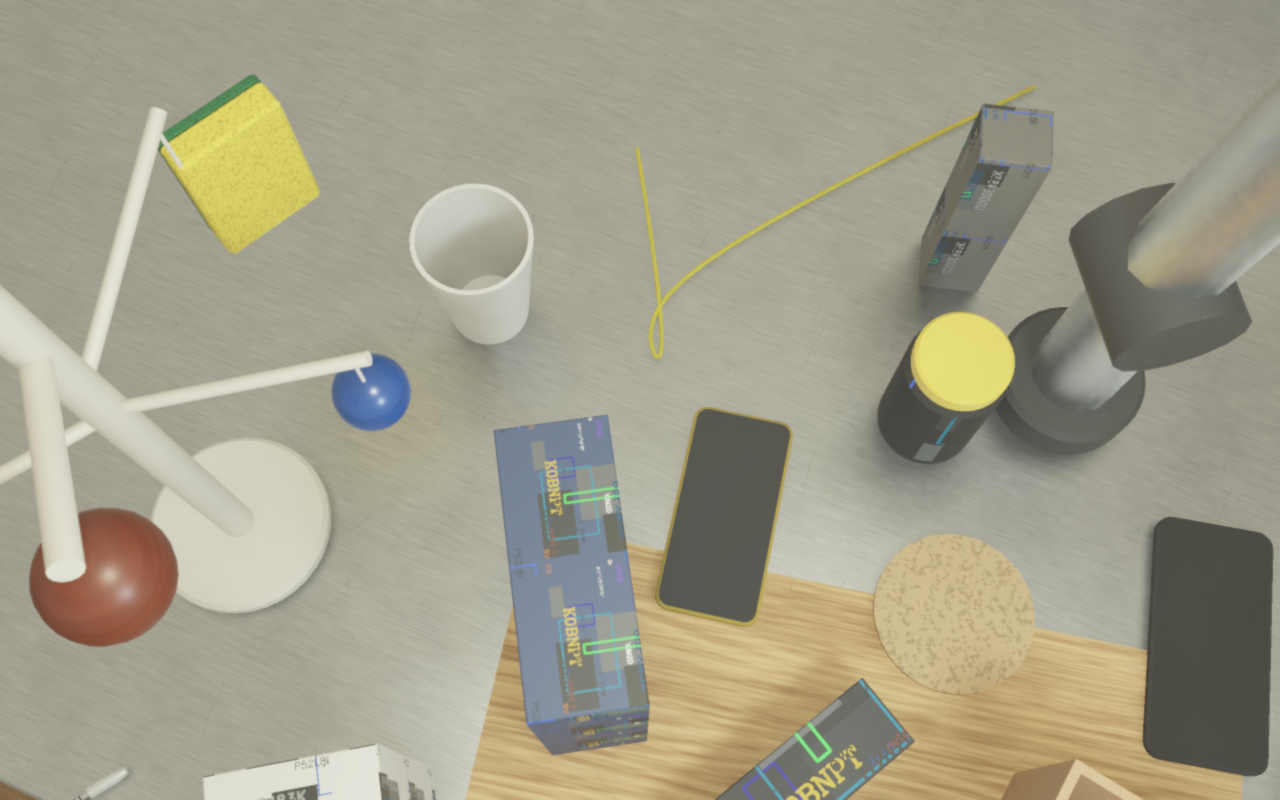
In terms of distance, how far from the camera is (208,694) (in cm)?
82.0

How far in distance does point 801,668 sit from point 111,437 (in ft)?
1.441

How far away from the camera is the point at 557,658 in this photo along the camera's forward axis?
62.8 cm

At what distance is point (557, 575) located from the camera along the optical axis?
2.106ft

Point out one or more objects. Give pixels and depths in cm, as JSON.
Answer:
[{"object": "jar", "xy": [945, 387], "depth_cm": 76.2}, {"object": "phone", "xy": [724, 517], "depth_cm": 85.0}]

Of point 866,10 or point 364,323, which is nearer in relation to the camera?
point 364,323

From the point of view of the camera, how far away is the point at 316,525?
2.765 feet

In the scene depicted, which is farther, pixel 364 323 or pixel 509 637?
pixel 364 323

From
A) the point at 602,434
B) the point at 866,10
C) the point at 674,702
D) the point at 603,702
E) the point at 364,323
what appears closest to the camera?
the point at 603,702

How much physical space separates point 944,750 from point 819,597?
0.122 meters

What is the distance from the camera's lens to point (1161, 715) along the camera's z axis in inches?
31.78

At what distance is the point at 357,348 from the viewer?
0.900m

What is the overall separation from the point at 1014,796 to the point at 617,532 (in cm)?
31.6

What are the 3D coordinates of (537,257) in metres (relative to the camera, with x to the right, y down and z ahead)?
(-0.074, -0.103, 0.924)

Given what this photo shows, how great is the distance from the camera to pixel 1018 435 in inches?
34.33

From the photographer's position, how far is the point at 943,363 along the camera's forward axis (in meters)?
0.767

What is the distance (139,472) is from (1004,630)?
0.585 m

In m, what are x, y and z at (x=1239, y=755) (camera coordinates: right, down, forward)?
(0.373, 0.221, 0.799)
